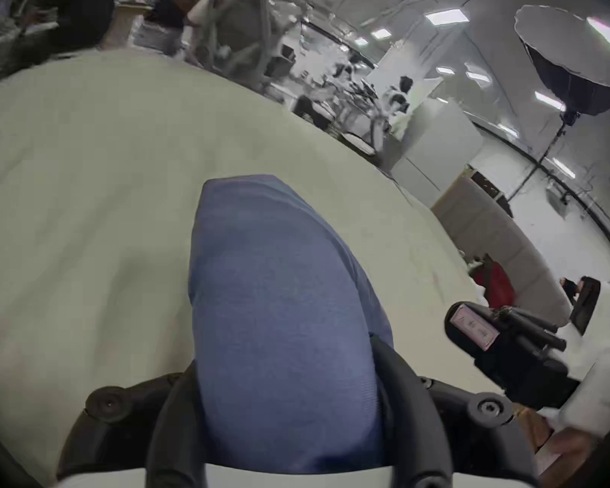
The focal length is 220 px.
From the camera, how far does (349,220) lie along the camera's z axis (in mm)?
430

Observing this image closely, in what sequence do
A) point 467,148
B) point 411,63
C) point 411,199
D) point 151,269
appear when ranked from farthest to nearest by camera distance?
point 411,63 > point 467,148 > point 411,199 > point 151,269

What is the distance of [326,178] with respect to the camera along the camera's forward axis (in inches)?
20.25

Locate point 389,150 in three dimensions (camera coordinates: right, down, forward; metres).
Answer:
(1.435, -1.558, 3.245)

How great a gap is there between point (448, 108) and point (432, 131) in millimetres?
444

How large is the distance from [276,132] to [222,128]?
0.673ft

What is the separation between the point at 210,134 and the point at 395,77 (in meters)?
6.055

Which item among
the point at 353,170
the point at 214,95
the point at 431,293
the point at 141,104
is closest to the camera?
the point at 141,104

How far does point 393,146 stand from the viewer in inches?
125.68

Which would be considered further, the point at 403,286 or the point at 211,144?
the point at 403,286

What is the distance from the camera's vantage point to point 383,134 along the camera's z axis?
2.779m

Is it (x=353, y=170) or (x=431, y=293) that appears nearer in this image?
(x=431, y=293)

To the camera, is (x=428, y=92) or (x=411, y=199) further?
(x=428, y=92)

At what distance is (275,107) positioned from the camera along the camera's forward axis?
779mm

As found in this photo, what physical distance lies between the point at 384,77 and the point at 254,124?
5.777 meters

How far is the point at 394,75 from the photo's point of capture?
13.391 feet

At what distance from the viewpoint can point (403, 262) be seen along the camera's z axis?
17.78 inches

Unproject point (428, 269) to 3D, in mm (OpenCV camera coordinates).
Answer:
(340, 74, 530)

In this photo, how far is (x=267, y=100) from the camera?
2.631 feet

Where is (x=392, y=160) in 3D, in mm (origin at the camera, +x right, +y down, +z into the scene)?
(1410, -1316, 3096)

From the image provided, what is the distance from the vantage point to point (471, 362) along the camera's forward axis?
36.1 centimetres

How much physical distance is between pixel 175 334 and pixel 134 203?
0.464 feet

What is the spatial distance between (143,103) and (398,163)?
130.86 inches
